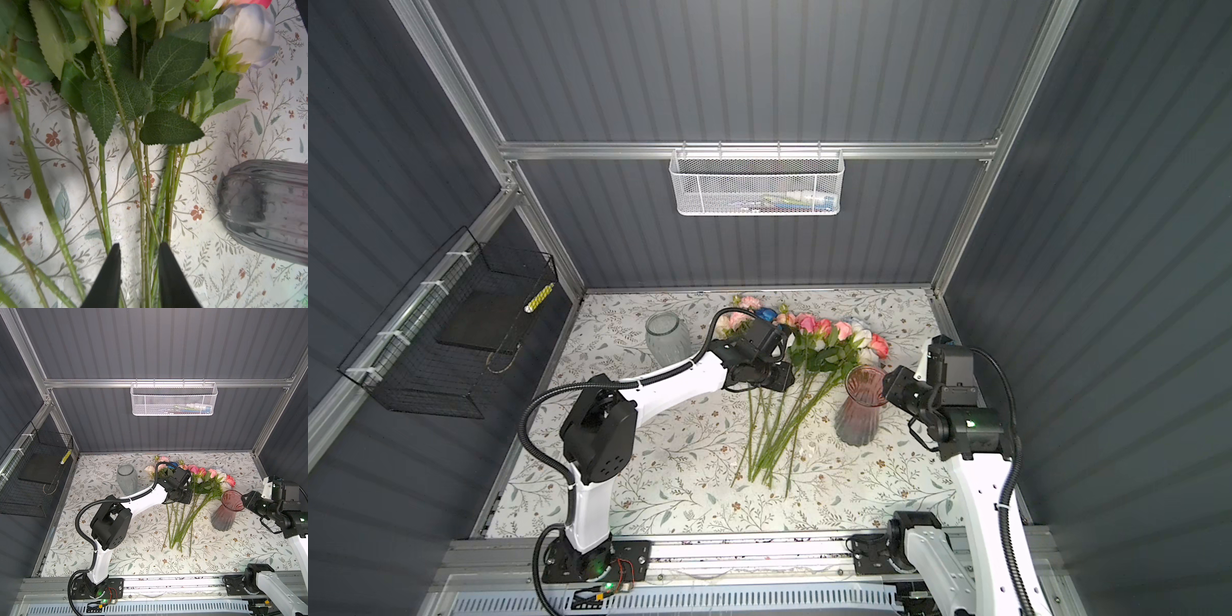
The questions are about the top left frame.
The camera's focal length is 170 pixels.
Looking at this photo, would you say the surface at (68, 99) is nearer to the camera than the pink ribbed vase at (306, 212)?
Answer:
yes
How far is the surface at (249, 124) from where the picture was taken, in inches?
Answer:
It's about 10.6 inches away.
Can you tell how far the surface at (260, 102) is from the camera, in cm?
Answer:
28.3 centimetres from the camera.
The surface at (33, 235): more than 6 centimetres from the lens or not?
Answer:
yes
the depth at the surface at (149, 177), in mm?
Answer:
It's about 197 millimetres away.
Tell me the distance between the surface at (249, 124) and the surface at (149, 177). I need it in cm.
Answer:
About 17.5 centimetres.
